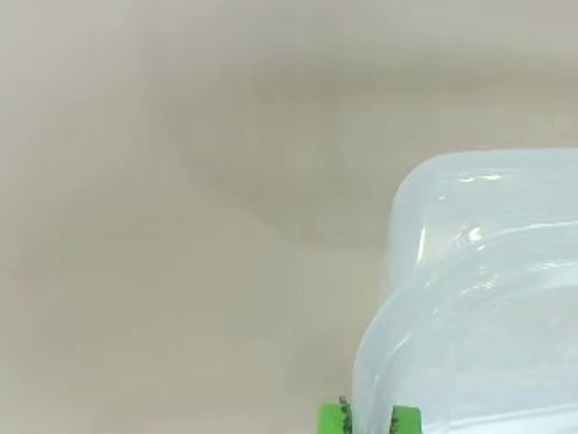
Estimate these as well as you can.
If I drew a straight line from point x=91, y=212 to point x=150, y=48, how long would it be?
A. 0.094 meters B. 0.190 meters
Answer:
A. 0.094 meters
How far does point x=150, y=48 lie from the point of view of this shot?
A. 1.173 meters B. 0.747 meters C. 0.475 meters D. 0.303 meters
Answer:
D. 0.303 meters
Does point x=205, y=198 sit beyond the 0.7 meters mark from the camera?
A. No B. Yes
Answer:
A. No
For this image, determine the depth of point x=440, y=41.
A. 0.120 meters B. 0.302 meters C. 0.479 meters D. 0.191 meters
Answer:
B. 0.302 meters
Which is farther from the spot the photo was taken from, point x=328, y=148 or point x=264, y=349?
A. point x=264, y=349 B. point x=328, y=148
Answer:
A. point x=264, y=349
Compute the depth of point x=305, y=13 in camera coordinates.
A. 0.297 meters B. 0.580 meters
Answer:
A. 0.297 meters
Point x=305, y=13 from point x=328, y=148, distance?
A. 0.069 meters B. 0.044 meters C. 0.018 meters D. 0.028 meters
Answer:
A. 0.069 meters
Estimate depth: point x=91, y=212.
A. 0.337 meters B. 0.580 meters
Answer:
A. 0.337 meters
